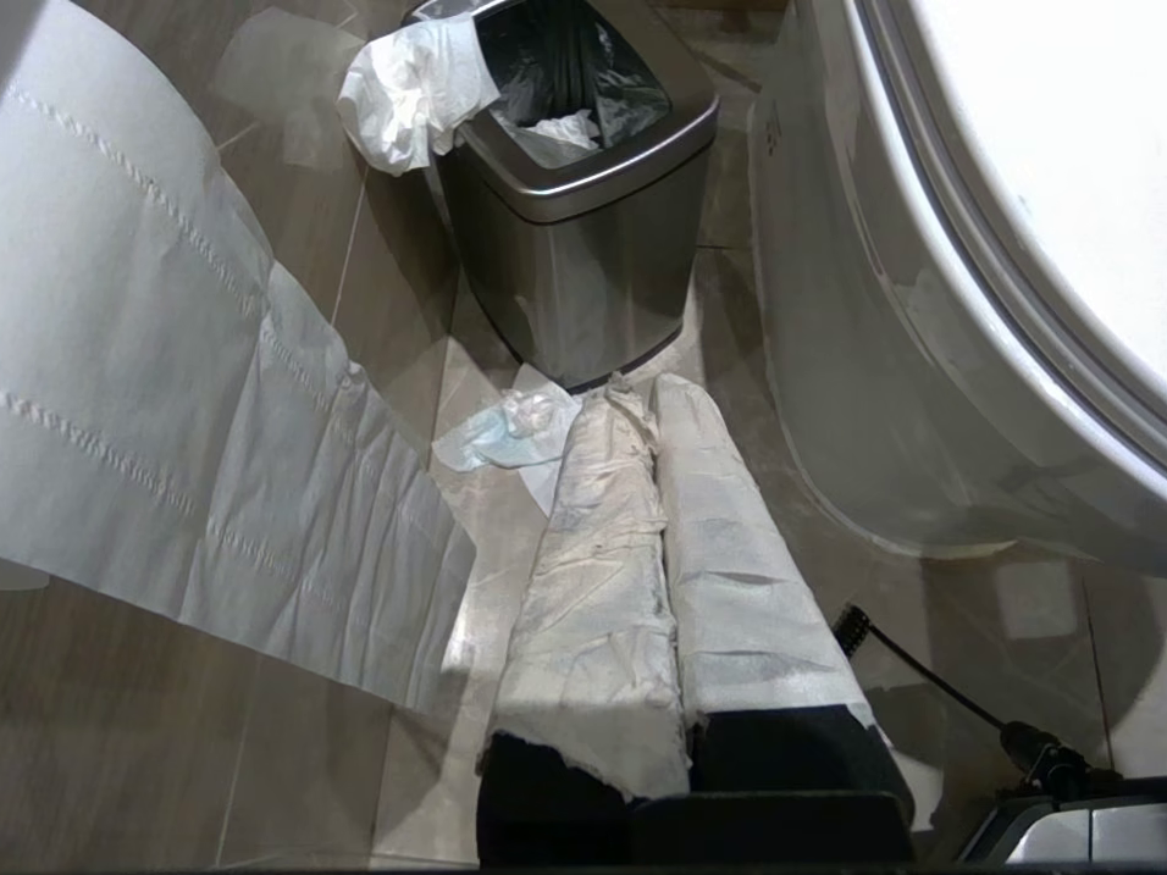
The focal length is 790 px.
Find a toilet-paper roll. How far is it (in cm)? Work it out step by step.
Pixel: (87, 410)
Edge pixels: (55, 574), (193, 116)
Apparent size = sqrt((193 - 55)**2 + (574 - 116)**2) = 478 px
Physical size ~ 9.5 cm
Distance = focal length * physical size / apparent size = 790 * 9.5 / 478 = 15.7 cm
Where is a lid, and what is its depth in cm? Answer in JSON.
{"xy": [1139, 120], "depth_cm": 33.6}
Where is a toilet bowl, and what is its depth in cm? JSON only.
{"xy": [1052, 190], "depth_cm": 32.3}
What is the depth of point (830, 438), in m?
0.691
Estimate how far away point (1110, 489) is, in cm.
33.3
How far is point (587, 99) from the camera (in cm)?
73.9
